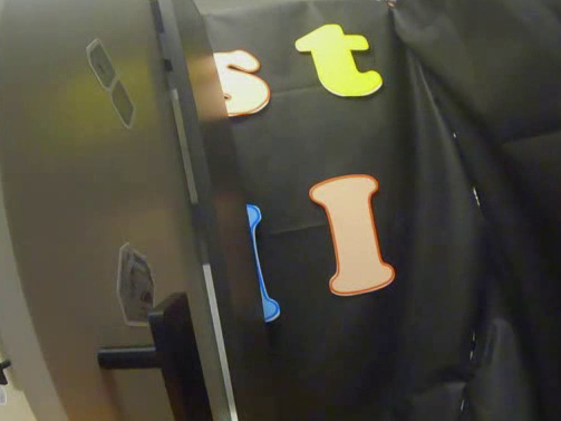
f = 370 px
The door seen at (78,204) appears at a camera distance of 4.6 inches.
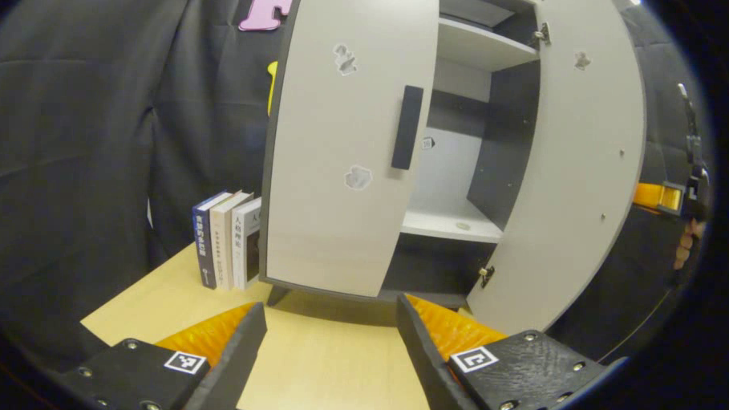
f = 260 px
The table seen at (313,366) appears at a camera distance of 19.6 inches.
